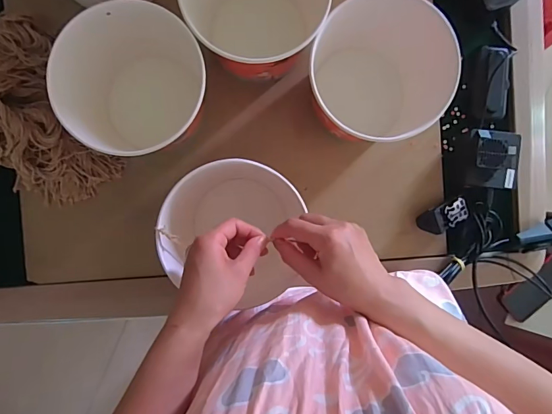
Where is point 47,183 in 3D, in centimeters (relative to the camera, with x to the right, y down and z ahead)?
(-30.3, -3.1, 53.0)

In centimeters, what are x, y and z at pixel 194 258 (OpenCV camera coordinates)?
(-7.4, 4.7, 36.6)

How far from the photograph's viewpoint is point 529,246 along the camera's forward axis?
558 mm

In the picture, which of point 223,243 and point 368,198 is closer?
point 223,243

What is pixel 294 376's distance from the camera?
0.990 ft

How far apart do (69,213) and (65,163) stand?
0.245 ft

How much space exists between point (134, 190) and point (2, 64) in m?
0.21

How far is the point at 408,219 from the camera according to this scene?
1.919ft

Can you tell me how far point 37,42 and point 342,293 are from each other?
1.569ft

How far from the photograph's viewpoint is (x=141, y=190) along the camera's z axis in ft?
1.85

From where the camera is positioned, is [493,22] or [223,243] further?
[493,22]

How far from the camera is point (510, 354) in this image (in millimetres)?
369

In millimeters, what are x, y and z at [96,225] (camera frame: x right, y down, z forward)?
(-252, 26, 561)

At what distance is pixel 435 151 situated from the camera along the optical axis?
0.58 m

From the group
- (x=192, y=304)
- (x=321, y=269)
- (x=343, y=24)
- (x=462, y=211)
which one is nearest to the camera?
(x=192, y=304)

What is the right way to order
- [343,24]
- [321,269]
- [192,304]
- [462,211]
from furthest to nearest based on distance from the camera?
[462,211]
[343,24]
[321,269]
[192,304]

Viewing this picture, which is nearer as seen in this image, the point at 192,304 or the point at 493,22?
the point at 192,304

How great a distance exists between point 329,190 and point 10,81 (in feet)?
1.40

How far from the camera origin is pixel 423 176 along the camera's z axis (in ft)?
1.91

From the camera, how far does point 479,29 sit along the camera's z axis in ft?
1.84

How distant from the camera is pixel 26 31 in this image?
0.48 metres

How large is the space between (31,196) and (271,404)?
45.2cm

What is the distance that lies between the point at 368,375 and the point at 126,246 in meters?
0.40
